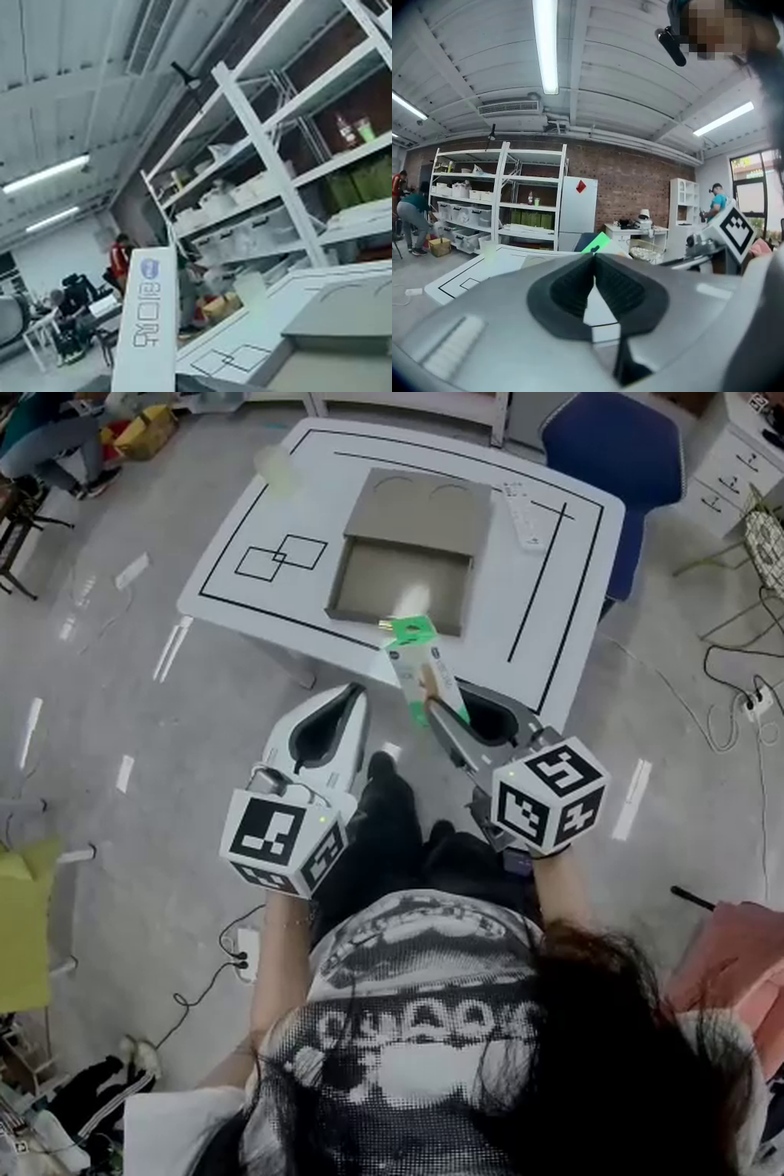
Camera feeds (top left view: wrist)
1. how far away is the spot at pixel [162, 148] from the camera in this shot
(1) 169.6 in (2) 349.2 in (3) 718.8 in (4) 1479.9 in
(1) 169.6 in
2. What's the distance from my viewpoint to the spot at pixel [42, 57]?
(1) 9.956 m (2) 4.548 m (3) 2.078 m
(3) 2.078 m
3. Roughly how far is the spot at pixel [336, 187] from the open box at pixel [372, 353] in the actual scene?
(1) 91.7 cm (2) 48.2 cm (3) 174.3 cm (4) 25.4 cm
(3) 174.3 cm
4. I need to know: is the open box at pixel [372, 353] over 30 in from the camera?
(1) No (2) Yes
(1) No
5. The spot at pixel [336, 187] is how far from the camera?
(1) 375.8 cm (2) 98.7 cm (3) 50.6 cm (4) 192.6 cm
(4) 192.6 cm
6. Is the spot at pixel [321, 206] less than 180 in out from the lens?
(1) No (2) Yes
(2) Yes
